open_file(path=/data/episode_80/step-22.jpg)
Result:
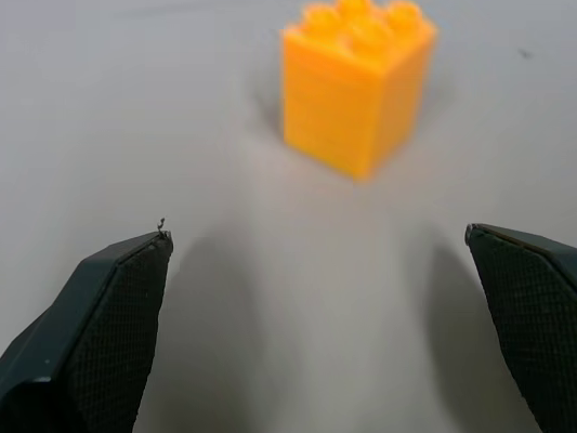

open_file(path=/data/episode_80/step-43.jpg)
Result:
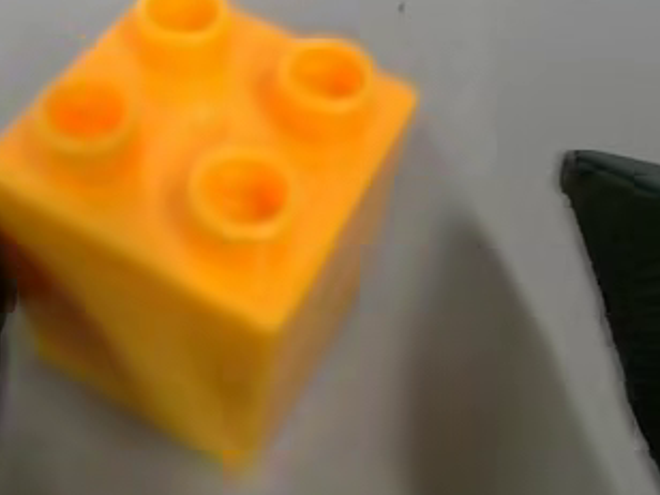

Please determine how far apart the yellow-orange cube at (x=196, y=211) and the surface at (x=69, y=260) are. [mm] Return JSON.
{"answer_mm": 15}
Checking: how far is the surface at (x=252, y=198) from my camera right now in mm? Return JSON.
{"answer_mm": 75}
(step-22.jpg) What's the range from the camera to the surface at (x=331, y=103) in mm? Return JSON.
{"answer_mm": 111}
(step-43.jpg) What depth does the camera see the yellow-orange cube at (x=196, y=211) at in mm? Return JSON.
{"answer_mm": 71}
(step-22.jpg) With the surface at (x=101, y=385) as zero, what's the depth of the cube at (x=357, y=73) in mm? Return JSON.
{"answer_mm": 40}
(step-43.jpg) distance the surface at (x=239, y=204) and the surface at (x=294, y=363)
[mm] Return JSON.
{"answer_mm": 18}
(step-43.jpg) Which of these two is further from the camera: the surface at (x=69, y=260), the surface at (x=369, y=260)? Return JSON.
{"answer": "surface at (x=369, y=260)"}
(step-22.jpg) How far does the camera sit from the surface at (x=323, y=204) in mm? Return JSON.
{"answer_mm": 120}
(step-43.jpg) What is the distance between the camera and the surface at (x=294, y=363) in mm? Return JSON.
{"answer_mm": 85}
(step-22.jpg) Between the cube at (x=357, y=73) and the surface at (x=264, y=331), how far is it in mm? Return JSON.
{"answer_mm": 64}
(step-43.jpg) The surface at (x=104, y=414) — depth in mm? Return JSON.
{"answer_mm": 94}
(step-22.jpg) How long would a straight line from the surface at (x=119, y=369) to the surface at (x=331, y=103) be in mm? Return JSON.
{"answer_mm": 79}
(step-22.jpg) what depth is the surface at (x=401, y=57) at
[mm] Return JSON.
{"answer_mm": 102}
